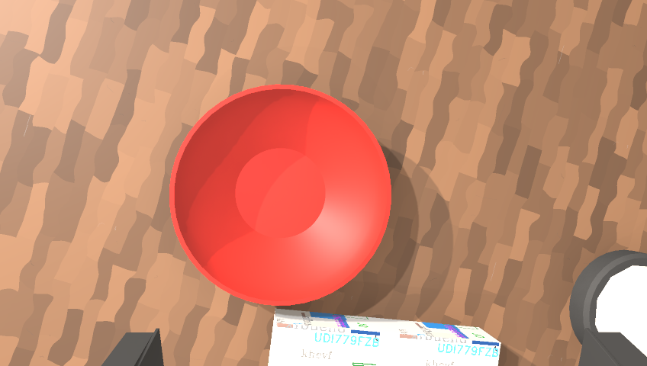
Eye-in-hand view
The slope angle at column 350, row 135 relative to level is 47 degrees.
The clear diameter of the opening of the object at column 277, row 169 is 14 cm.
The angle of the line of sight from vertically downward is 7 degrees.
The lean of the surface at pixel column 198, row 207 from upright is 48 degrees.
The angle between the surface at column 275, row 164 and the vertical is 90 degrees.
